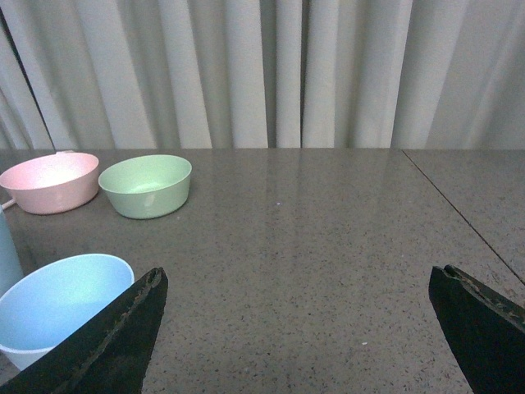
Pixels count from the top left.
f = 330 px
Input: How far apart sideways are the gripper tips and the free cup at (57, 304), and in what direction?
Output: left by 152 mm
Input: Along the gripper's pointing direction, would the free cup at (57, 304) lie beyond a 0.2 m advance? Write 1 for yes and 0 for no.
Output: 0
